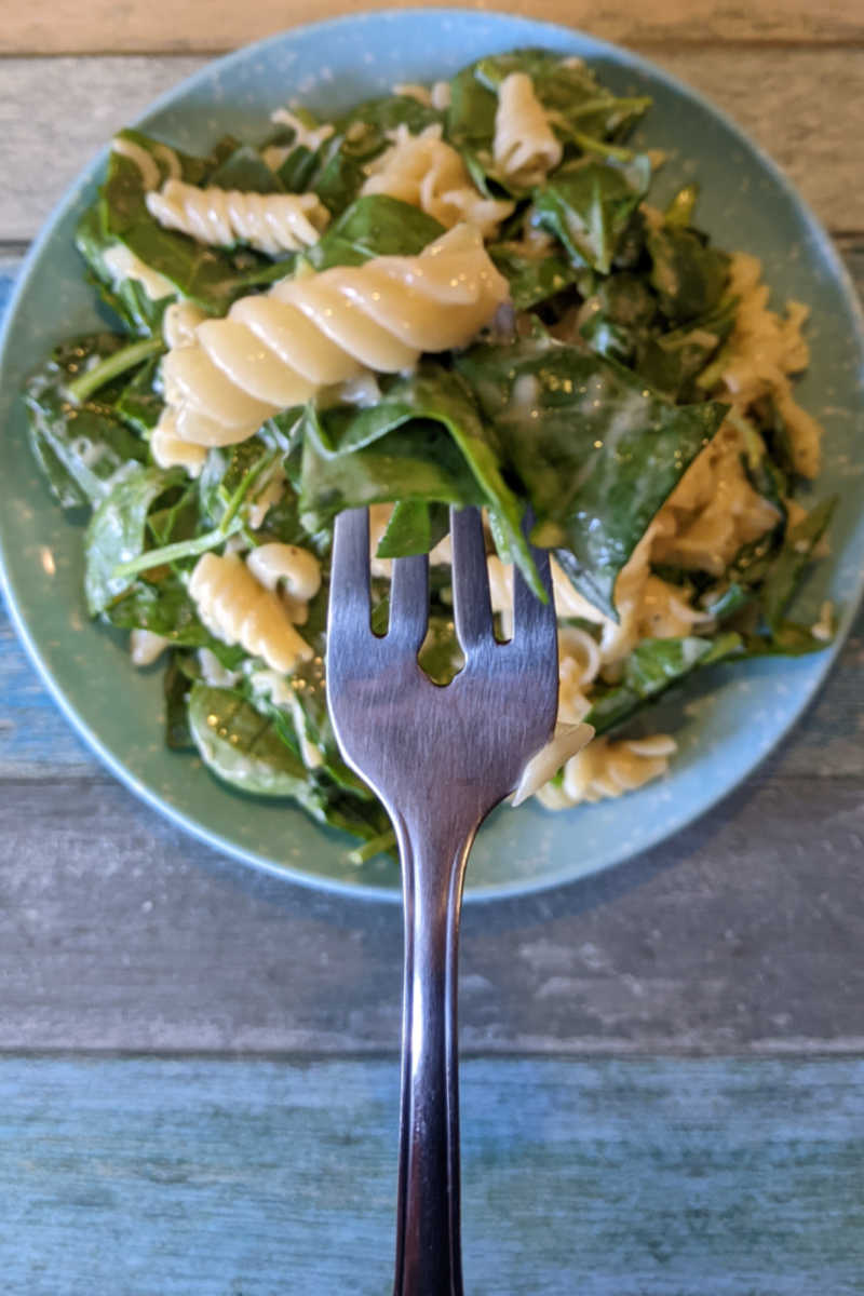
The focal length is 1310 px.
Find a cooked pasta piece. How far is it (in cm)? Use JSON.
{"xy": [328, 333], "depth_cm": 16.3}
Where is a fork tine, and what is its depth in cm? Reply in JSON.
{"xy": [470, 579], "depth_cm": 16.5}
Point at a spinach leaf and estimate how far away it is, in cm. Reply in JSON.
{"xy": [586, 448], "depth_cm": 16.2}
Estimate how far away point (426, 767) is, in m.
0.161
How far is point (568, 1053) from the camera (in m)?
0.222
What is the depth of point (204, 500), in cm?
20.6
